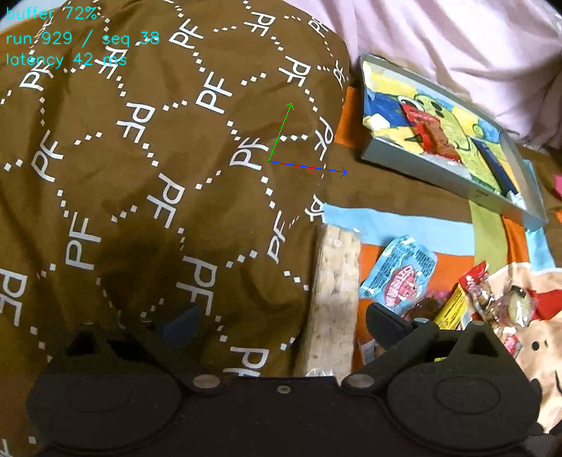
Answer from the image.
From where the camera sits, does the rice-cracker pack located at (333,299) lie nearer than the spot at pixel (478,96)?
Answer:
yes
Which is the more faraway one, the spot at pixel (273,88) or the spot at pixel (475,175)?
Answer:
the spot at pixel (475,175)
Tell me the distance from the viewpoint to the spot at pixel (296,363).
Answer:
roughly 16.4 centimetres
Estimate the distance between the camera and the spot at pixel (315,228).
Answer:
roughly 23.6 centimetres
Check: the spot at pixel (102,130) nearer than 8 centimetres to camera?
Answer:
no
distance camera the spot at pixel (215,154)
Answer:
roughly 18.9 centimetres
